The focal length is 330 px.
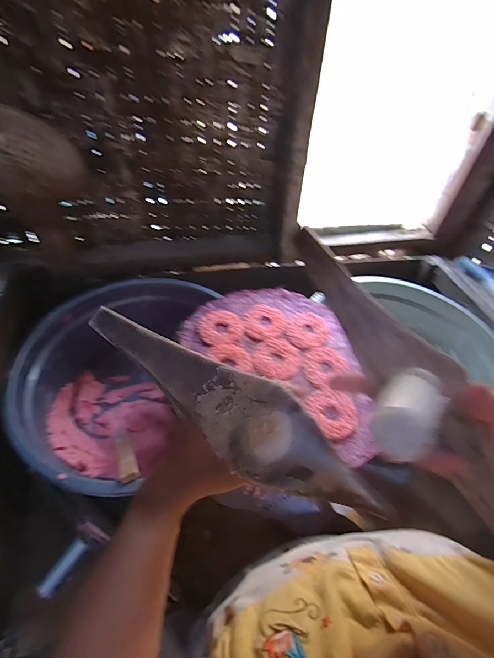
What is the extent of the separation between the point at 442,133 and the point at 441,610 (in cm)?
116.5

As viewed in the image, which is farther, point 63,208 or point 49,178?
point 63,208

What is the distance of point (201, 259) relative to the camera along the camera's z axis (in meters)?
0.919

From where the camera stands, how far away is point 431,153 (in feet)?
3.463

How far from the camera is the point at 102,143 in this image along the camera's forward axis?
0.669 m

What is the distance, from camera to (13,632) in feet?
1.479

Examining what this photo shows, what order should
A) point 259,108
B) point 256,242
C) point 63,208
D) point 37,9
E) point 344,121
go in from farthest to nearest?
1. point 344,121
2. point 256,242
3. point 63,208
4. point 259,108
5. point 37,9

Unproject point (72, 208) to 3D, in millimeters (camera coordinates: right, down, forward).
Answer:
(-404, -279, 753)

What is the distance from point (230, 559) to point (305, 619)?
0.346m

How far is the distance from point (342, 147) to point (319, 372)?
3.768 ft

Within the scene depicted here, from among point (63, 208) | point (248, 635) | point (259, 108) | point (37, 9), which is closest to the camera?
point (248, 635)

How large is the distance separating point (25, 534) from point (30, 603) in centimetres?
9.1

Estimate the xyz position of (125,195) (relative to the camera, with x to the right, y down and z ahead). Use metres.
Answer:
(-0.284, -0.311, 0.758)

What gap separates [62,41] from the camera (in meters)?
0.538

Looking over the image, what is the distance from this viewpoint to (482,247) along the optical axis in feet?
2.879

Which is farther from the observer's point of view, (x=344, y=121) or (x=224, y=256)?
(x=344, y=121)

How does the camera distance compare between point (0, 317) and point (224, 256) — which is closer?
point (0, 317)

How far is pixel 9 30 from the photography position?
0.511 m

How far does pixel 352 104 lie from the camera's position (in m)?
1.207

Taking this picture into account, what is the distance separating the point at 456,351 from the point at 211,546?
63.3cm

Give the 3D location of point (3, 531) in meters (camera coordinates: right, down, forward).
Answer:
(-0.358, 0.298, 0.478)

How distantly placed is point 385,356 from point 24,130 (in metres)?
0.542

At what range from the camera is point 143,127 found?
0.662m
